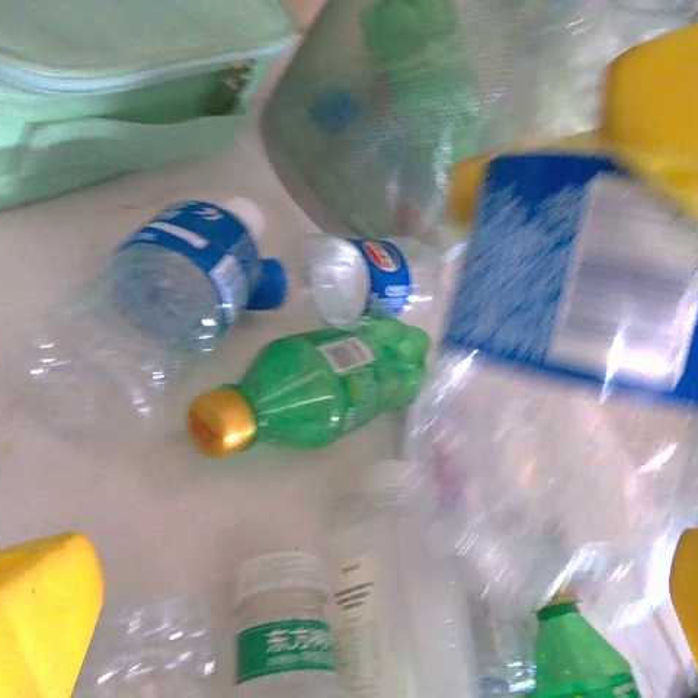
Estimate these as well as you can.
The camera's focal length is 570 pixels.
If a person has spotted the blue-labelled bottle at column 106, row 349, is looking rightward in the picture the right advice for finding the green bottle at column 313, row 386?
yes
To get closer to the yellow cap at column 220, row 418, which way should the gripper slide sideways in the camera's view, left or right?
left
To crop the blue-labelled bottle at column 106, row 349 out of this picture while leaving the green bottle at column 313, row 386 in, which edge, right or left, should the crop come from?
left
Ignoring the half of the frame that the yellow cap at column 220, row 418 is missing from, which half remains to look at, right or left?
left
